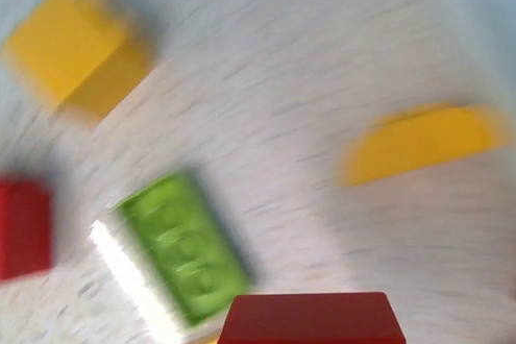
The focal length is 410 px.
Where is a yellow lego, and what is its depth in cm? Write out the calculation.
Location: (81, 55)
Edges: (38, 94), (117, 15)
Apparent size = sqrt((117 - 38)^2 + (94 - 15)^2) = 112 px
Actual size: about 4.3 cm
Depth = focal length * actual size / apparent size = 410 * 4.3 / 112 = 15.7 cm
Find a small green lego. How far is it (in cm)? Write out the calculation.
Location: (169, 217)
Edges: (154, 266), (219, 226)
Apparent size = sqrt((219 - 154)^2 + (266 - 226)^2) = 76 px
Actual size: about 3.3 cm
Depth = focal length * actual size / apparent size = 410 * 3.3 / 76 = 17.8 cm
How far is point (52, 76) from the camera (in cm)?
15.3
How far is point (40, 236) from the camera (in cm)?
17.9
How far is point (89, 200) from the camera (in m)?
0.187
